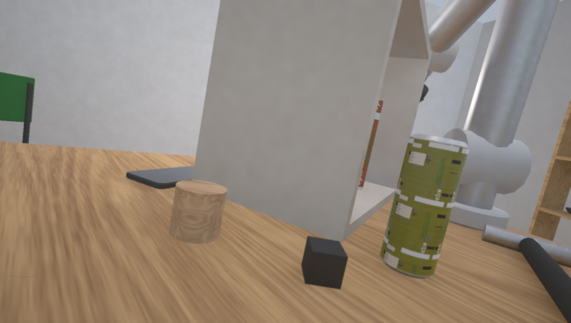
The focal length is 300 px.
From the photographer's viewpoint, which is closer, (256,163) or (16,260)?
(16,260)

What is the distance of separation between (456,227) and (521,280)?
0.621 feet

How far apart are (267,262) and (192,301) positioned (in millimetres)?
82

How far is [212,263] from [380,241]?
0.22m

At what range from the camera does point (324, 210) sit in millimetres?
343

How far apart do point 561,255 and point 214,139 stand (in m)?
0.51

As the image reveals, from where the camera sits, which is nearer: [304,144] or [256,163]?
[304,144]

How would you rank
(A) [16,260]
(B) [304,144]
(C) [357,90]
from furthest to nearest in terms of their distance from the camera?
(B) [304,144]
(C) [357,90]
(A) [16,260]

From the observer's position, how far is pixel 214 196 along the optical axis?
264 millimetres

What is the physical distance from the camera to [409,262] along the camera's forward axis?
0.912 feet

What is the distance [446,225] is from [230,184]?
10.29 inches

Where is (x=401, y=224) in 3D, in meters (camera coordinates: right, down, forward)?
(0.110, 0.060, 0.283)

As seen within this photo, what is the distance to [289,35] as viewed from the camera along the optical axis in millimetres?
359

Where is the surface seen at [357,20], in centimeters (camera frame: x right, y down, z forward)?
(7.7, -15.2, 32.0)

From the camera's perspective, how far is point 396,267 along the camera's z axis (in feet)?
0.93

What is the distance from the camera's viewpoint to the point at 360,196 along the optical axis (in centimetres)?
52.5

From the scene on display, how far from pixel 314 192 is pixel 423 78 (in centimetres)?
46.6

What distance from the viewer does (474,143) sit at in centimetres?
52.4

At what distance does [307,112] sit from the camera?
35.0 centimetres

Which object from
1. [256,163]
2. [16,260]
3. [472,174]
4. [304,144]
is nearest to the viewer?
[16,260]

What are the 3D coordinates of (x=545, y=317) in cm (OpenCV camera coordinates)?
(22.5, 13.4, 25.7)

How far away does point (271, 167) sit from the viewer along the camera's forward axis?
1.231 feet
